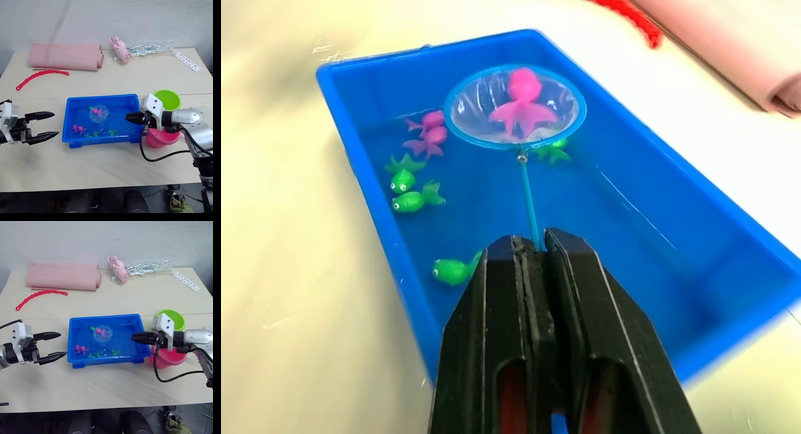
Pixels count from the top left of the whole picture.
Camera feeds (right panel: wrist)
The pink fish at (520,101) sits 19.5cm from the camera.
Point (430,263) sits 24.0cm from the camera.
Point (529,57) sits 32.7cm from the camera.
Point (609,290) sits 6.6cm from the camera.
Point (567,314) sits 6.2cm from the camera.
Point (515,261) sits 7.4cm from the camera.
